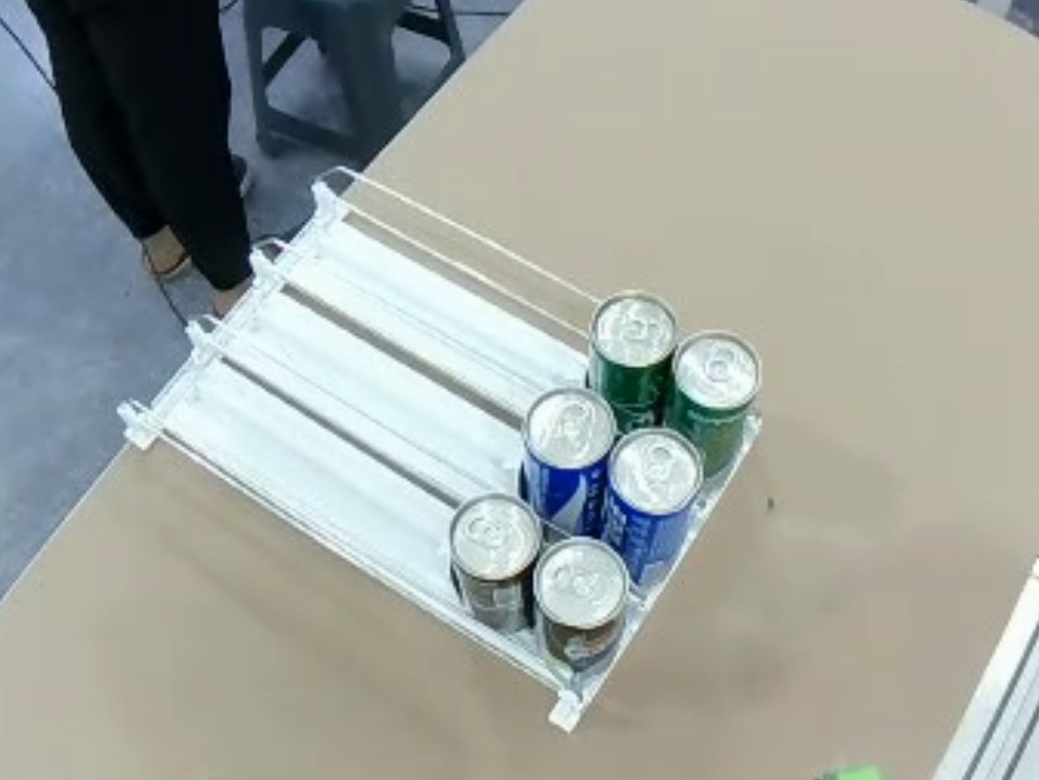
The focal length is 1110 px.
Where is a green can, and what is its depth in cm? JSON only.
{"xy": [716, 368], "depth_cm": 62.9}
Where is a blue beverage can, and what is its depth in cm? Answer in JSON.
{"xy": [565, 430], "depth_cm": 61.6}
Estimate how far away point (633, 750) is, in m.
0.68
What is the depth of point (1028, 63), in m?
0.92
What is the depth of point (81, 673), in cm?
70.4
